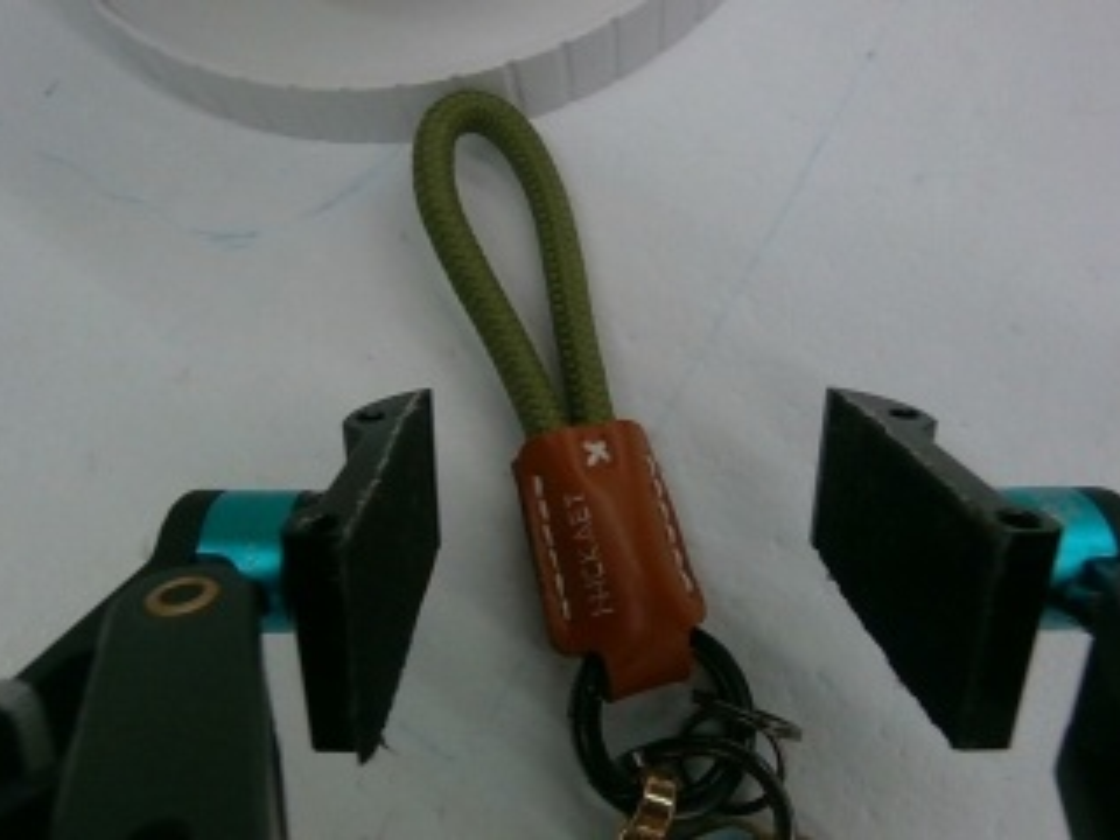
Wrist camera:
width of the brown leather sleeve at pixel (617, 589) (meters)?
About 0.021 meters.
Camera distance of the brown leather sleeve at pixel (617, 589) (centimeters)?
About 10.8 centimeters from the camera.
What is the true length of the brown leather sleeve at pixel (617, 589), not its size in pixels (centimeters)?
I make the brown leather sleeve at pixel (617, 589) about 3.9 centimeters.
